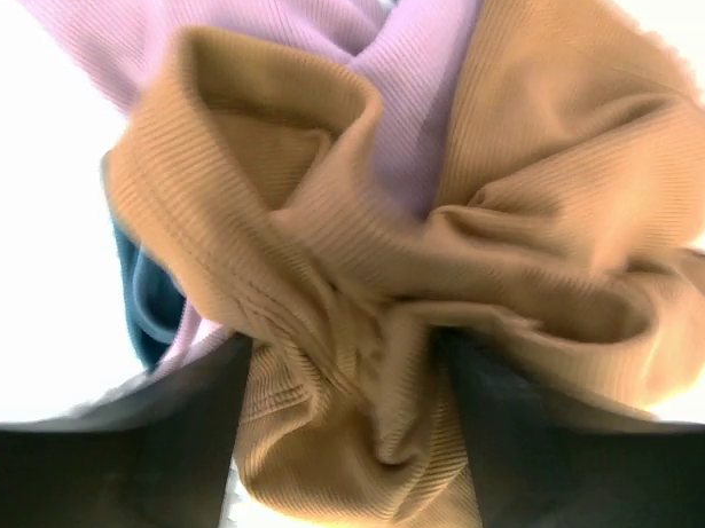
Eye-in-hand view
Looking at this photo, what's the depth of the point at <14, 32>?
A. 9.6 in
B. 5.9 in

A

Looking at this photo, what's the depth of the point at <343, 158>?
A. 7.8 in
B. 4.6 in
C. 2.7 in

B

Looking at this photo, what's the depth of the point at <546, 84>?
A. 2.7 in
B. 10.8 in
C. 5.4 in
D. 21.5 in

C

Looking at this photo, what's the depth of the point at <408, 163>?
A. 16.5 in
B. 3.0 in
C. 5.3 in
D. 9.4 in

C

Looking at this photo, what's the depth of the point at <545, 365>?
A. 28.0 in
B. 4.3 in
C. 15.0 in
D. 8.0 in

B

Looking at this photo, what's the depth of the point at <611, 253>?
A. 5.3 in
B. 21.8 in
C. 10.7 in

A

